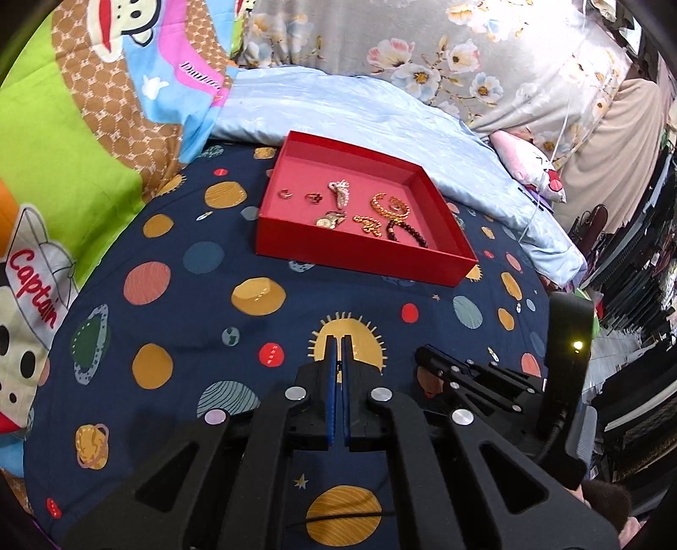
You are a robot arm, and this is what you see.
Depth to the point at (363, 413), please. Use millimetres. Roughly is fine. Digits only. -> 75
Report the point-to-point distance between the point at (284, 227) and the point at (363, 413). Use millimetres. Roughly is fine. Digits only. -> 180
Please give distance of the point at (312, 284) from the point at (419, 84). Use millimetres. Roughly is fine. Digits only. -> 1174
Does the point at (312, 284) or the point at (414, 137) sit farther from the camera? -> point at (414, 137)
Determine whether the point at (348, 150) is located at a distance greater than 620 mm from the camera. True or false? -> false
please estimate depth for the point at (310, 127)
Use millimetres. Roughly is fine. Digits only. -> 428
